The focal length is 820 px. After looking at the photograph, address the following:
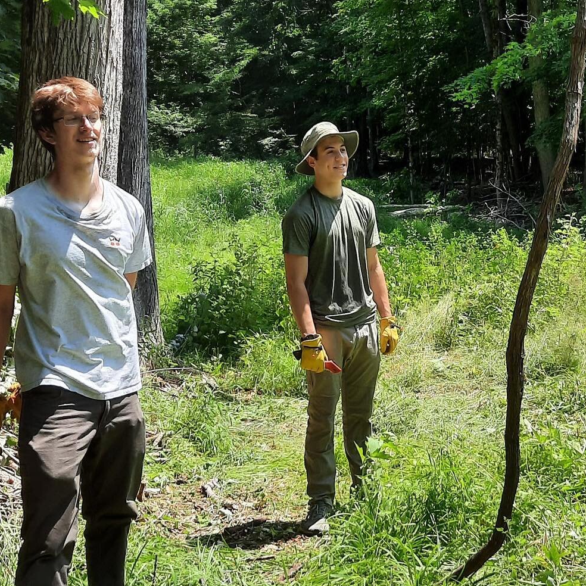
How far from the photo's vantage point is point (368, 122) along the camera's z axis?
30078 mm

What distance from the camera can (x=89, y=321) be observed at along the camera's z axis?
2.94 m

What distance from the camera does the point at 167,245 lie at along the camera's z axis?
43.9ft

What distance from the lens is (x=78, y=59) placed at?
504 centimetres

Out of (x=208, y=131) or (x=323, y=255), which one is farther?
(x=208, y=131)

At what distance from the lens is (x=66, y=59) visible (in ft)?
16.4

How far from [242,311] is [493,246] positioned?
5323 mm

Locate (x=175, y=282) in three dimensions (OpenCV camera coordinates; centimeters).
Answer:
(-151, -13, 1054)

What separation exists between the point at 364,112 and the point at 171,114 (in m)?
7.34

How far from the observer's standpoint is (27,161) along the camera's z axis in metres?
4.99

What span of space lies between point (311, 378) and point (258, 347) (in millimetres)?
3273

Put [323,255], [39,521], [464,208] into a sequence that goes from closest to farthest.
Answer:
[39,521] < [323,255] < [464,208]

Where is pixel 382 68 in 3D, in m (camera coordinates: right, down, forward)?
(2.50, -6.29, 23.10)

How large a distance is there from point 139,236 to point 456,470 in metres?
2.21

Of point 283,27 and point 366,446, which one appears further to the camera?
point 283,27

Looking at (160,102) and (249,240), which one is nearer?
(249,240)

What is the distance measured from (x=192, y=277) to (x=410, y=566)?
7.28 metres

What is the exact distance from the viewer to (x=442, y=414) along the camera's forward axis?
20.1 feet

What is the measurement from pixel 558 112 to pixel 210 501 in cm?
1591

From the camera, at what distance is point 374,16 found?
2181cm

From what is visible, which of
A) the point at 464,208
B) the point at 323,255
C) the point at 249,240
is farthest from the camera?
the point at 464,208

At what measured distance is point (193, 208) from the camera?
55.5ft

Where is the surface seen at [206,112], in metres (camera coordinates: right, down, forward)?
(-3.35, -7.00, 32.09)
